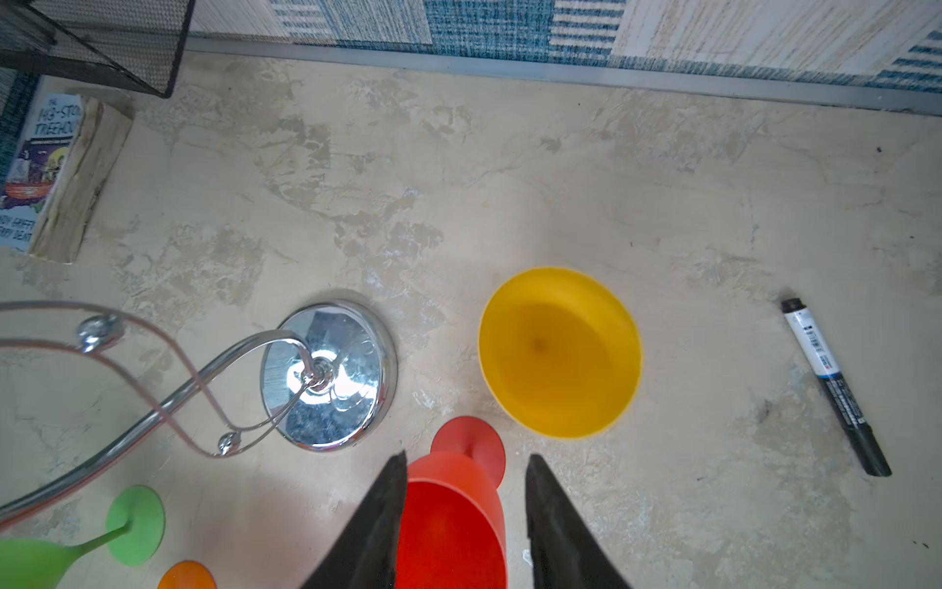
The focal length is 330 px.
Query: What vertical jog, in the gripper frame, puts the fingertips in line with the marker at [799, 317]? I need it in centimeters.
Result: Down 6.2 cm.
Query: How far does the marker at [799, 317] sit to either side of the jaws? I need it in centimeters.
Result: Right 29.4 cm.
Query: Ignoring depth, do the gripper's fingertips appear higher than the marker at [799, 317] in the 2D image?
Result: No.
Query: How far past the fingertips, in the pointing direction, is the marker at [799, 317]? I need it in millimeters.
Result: Approximately 193 mm.
